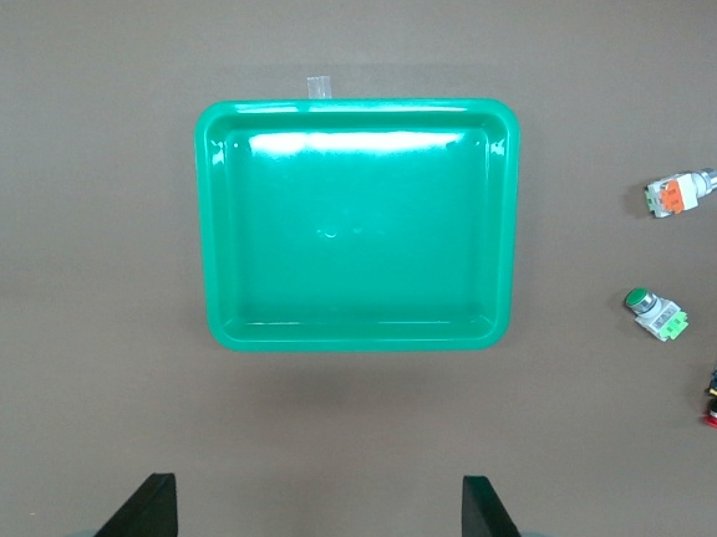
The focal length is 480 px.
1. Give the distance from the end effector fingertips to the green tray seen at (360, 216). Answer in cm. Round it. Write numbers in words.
forty centimetres
